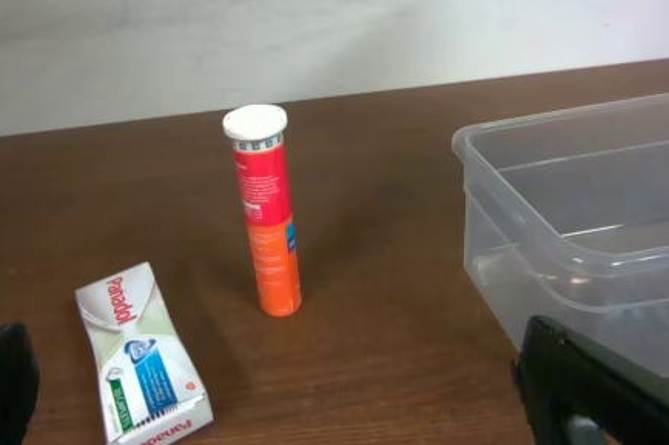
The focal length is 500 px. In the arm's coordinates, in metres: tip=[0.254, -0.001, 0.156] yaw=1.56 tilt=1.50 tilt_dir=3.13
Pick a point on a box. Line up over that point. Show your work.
Box: at (151, 390)
Going straight down, the gripper lands: below the image
Offset right in the image ≈ -0.079 m
Offset up in the image ≈ 0.096 m
Image right, in the arm's axes = (cos(yaw), sin(yaw)) = (cos(1.56), sin(1.56)) = (0.011, 1.000)
Image up, in the arm's axes = (-sin(yaw), cos(yaw)) = (-1.000, 0.011)
Move = offset right × image right + offset up × image up = -0.079 × (0.011, 1.000) + 0.096 × (-1.000, 0.011) = (-0.097, -0.078) m
New position = tip + move = (0.254, -0.001) + (-0.097, -0.078) = (0.157, -0.079) m
Distance to move = √((-0.097)² + (-0.078)²) = 0.124 m
Lined up to begin with (within 0.02 m)? 0.124 ≥ 0.02, so no
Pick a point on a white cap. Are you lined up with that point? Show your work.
White cap: at (255, 122)
Going straight down, the gripper lands: below the image
Offset right in the image ≈ -0.017 m
Offset up in the image ≈ 0.179 m
Image right, in the arm's axes = (cos(yaw), sin(yaw)) = (cos(1.56), sin(1.56)) = (0.011, 1.000)
Image up, in the arm's axes = (-sin(yaw), cos(yaw)) = (-1.000, 0.011)
Move = offset right × image right + offset up × image up = -0.017 × (0.011, 1.000) + 0.179 × (-1.000, 0.011) = (-0.179, -0.015) m
New position = tip + move = (0.254, -0.001) + (-0.179, -0.015) = (0.075, -0.016) m
Distance to move = √((-0.179)² + (-0.015)²) = 0.180 m
Lined up (within 0.02 m)? 0.180 ≥ 0.02, so no
